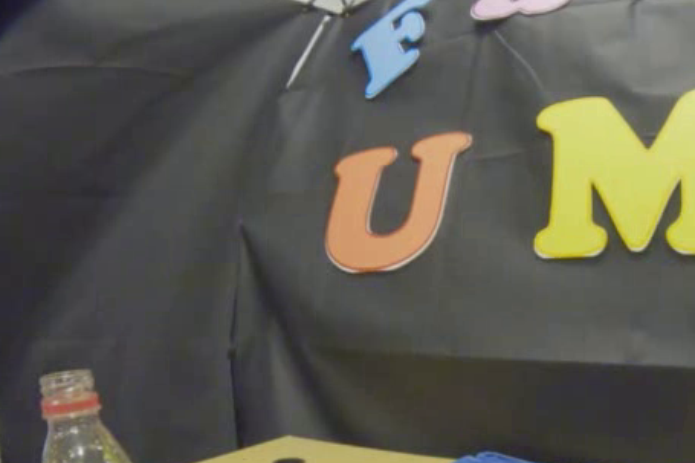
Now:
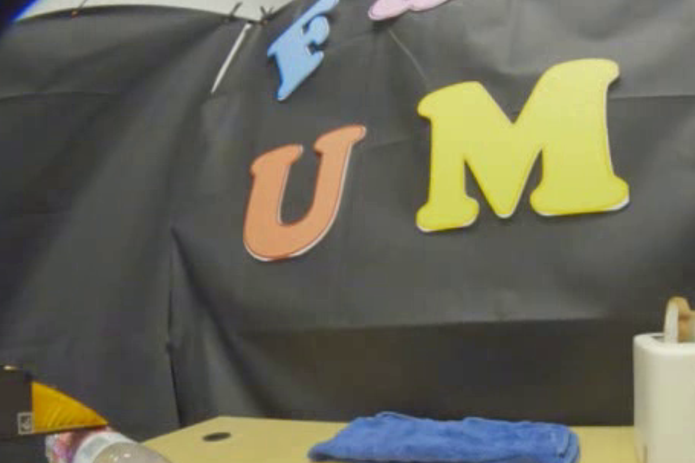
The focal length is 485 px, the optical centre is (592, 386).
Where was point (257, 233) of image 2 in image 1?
[342, 240]
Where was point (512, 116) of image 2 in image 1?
[646, 141]
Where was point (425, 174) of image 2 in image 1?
[545, 195]
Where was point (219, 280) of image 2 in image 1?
[293, 287]
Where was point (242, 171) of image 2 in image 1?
[325, 172]
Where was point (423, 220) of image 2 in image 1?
[542, 245]
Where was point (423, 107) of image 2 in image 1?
[543, 120]
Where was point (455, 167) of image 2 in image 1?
[581, 190]
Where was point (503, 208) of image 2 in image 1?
[635, 241]
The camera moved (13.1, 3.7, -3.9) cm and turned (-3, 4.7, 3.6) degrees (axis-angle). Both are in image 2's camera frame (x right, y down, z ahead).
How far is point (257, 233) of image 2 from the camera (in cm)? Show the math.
Match in image 1: (342, 240)
Lens distortion: too large to triangulate
Depth by eye ≈ 79.3 cm
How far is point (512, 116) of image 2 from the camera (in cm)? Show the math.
Match in image 1: (646, 141)
Lens distortion: too large to triangulate
Depth by eye ≈ 67.3 cm
